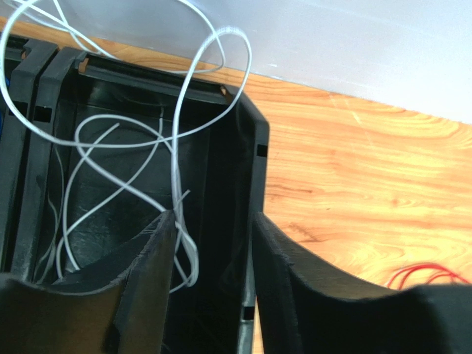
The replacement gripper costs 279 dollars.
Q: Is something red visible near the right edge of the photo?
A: Yes, a thin red cord-like item is partly visible there.
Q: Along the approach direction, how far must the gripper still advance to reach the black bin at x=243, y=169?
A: Roughly 0.045m.
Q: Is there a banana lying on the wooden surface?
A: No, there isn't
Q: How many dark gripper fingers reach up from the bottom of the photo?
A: Two
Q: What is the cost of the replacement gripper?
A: 279 dollars
